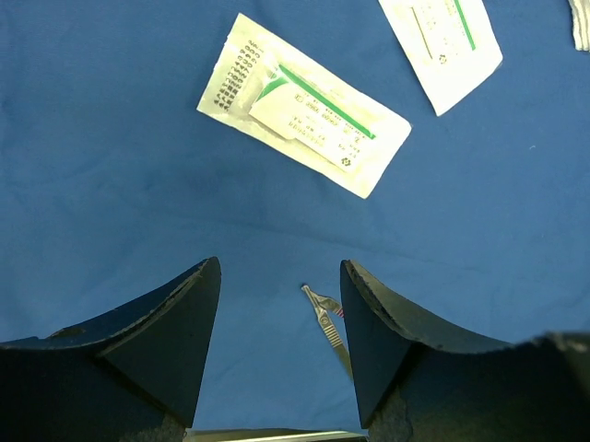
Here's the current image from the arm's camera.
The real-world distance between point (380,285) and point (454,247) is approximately 21 cm.
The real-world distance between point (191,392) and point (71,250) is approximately 17 cm.
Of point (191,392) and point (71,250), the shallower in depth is point (191,392).
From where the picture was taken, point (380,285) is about 11 cm away.
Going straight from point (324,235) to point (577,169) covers 22 cm.
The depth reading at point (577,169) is 30 cm.
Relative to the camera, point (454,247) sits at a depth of 30 cm.
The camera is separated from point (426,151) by 26 cm.
